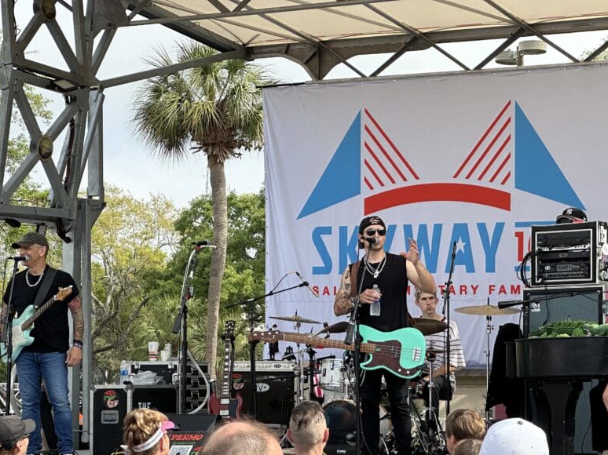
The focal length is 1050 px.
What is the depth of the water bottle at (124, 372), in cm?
1180.5
